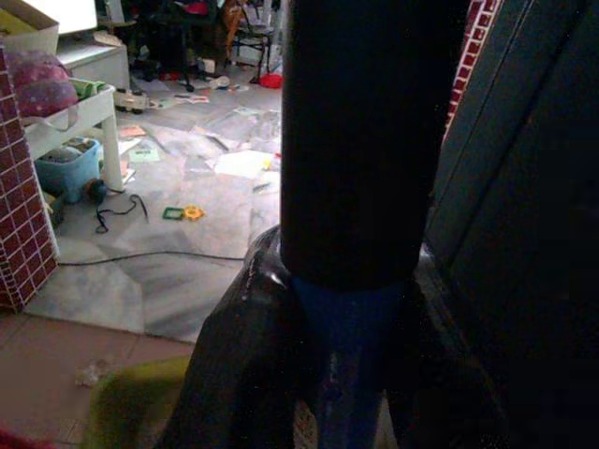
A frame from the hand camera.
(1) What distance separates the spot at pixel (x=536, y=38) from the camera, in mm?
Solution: 545 mm
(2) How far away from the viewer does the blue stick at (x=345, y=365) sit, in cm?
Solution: 6.9 cm
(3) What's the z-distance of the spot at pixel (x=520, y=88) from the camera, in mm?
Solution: 581 mm
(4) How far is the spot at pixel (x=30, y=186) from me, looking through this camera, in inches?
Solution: 36.8 in
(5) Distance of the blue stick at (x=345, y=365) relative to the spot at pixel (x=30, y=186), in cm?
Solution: 109.7 cm
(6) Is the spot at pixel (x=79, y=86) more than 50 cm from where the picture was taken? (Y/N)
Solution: Y
